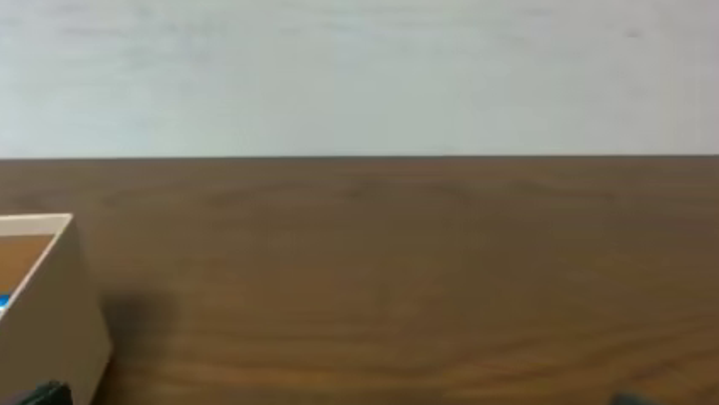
The point at (300,390) — depth?
(A) 31.6 centimetres
(B) 48.5 centimetres
(C) 114.4 centimetres
(D) 74.5 centimetres
(A)
Depth reading at the pale wall at (334,31)?
(A) 55.1 centimetres
(B) 32.9 centimetres
(C) 92.1 centimetres
(D) 19.7 centimetres
(A)
Farther one, the point at (523,227) or the point at (290,63)?
(A) the point at (523,227)
(B) the point at (290,63)
(B)
What's the depth of the point at (519,399) in this frame?
(A) 31.3 centimetres
(B) 21.4 centimetres
(C) 14.7 centimetres
(D) 45.7 centimetres
(A)
I want to know how far the pale wall at (334,31) is from the point at (27,355).
(A) 41.3 centimetres
(B) 65.7 centimetres
(A)
